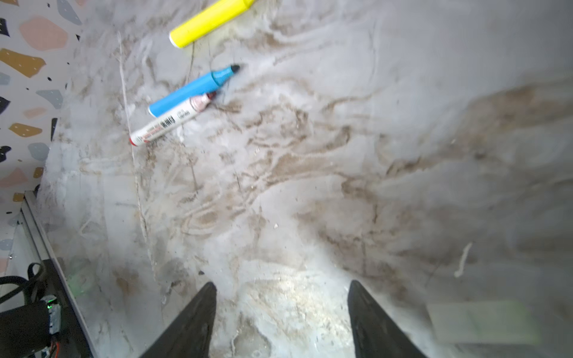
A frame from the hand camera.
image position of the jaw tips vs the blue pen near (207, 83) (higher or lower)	lower
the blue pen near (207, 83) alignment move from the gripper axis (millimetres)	66 left, 76 up
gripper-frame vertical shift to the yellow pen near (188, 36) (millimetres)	116 up
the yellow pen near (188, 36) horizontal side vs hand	left
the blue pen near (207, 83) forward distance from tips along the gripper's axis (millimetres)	140
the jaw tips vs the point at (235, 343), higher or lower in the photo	higher
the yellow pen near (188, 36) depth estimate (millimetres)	208
